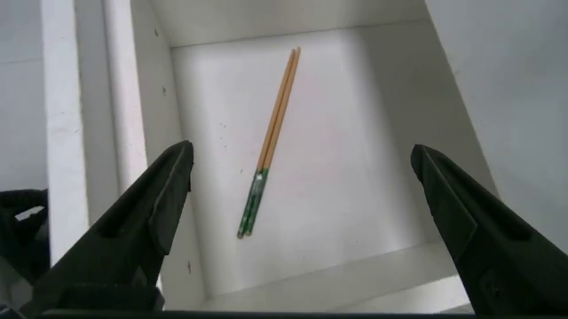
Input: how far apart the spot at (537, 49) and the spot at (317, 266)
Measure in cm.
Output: Estimated: 25.4 centimeters.
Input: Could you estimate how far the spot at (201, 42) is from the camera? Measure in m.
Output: 0.356 meters.
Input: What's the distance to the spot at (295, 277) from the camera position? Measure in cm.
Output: It's about 29.5 centimeters away.
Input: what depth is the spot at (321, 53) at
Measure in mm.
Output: Looks like 374 millimeters.
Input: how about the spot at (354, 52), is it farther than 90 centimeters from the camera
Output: Nope.
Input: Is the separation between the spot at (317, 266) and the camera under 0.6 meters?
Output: Yep.
